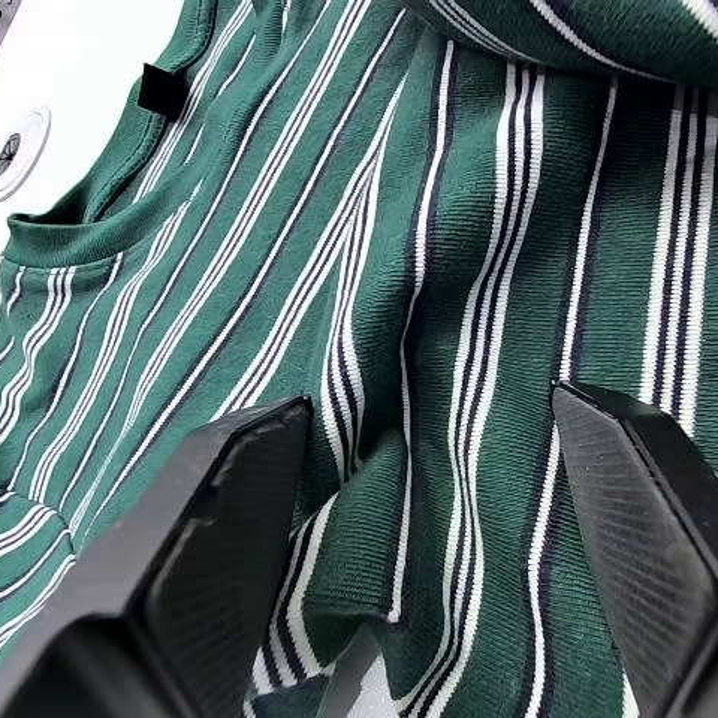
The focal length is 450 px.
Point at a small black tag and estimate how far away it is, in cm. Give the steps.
Location: (168, 89)
Opposite edges: (155, 113), (168, 72)
Apparent size = sqrt((168 - 155)^2 + (113 - 72)^2) = 43 px
Real size: about 2.2 cm
Depth = focal length * real size / apparent size = 450 * 2.2 / 43 = 23.0 cm
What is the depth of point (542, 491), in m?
0.088
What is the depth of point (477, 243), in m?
0.102
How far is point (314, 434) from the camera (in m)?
0.095
